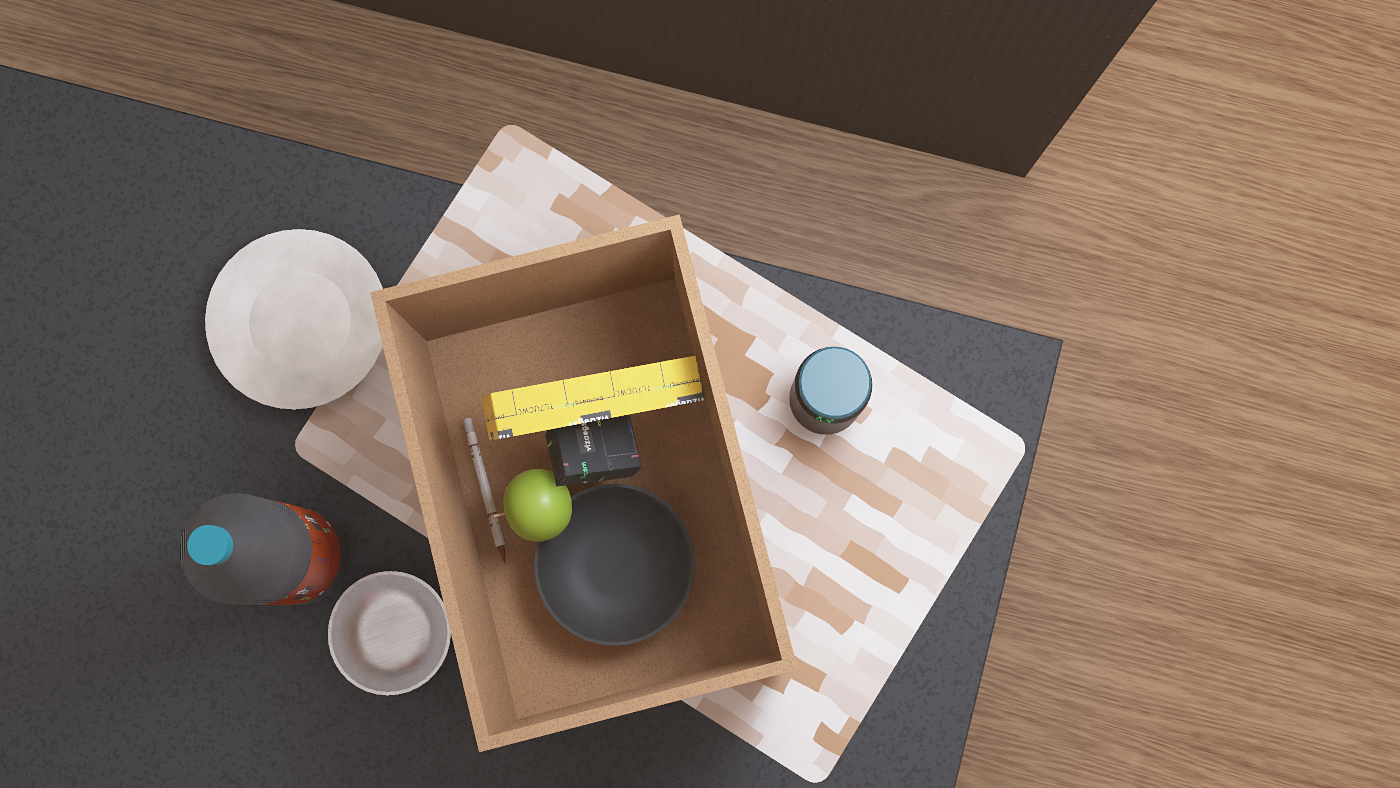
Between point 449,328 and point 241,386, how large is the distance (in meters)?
0.202

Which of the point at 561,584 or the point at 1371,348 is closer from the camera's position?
the point at 561,584

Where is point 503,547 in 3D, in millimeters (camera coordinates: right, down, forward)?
(-181, 141, 1616)

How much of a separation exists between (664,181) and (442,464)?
939 mm

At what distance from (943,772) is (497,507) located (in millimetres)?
475

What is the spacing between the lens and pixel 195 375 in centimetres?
164.6

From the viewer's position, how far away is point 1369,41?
2.407 meters

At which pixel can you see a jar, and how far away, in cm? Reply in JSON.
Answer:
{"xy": [830, 390], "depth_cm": 151.6}

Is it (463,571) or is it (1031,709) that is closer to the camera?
(463,571)

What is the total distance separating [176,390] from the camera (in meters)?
1.644

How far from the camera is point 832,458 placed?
163.5 cm

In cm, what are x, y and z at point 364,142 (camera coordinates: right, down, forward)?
(-45.6, -34.2, 239.2)

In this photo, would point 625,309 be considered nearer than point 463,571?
No

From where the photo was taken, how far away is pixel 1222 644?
230.9cm

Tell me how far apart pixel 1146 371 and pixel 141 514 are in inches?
52.60

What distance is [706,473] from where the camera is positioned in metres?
1.631

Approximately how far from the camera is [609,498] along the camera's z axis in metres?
1.606

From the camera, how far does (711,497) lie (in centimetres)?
162.8
